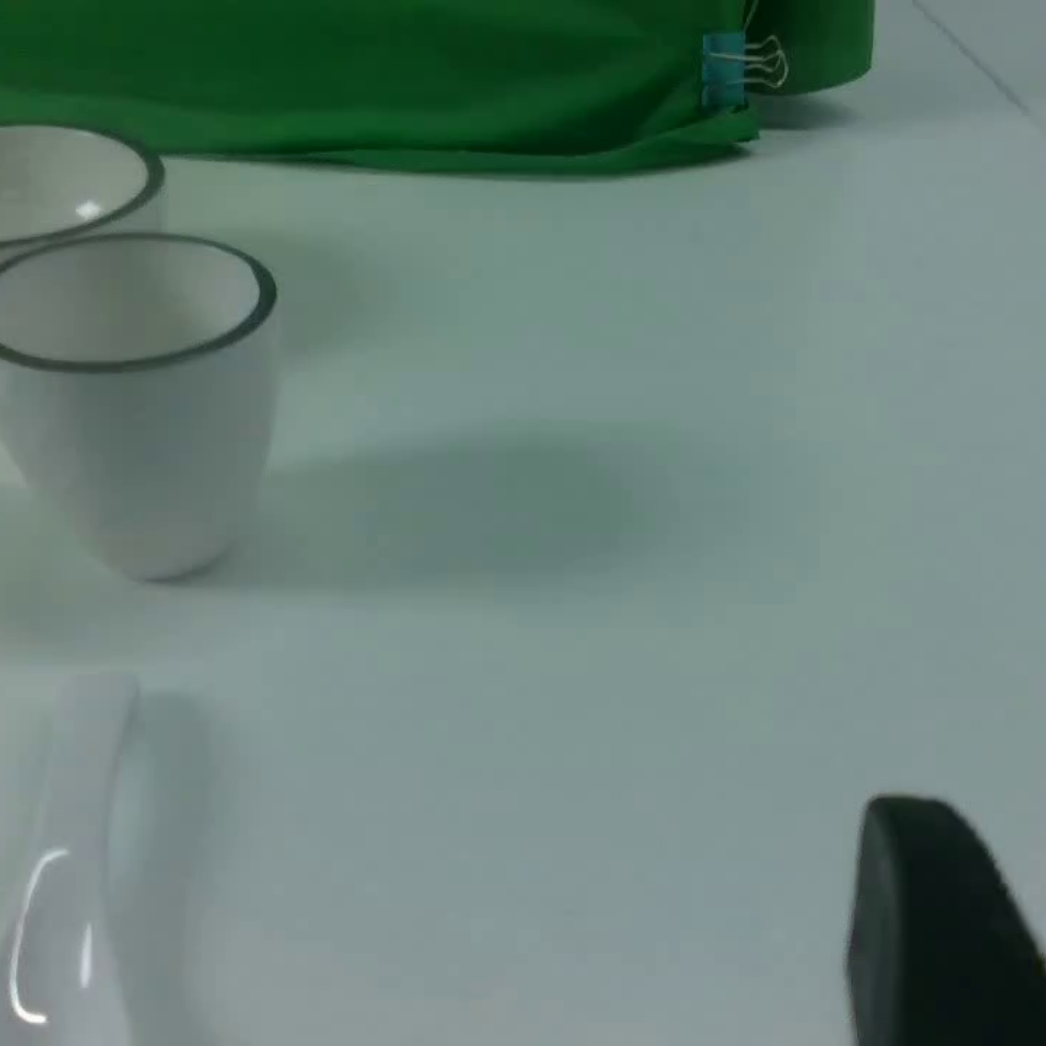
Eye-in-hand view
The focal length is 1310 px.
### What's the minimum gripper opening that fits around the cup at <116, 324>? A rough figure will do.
I'd estimate 7 centimeters.

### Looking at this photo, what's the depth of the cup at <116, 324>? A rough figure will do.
Around 37 centimeters.

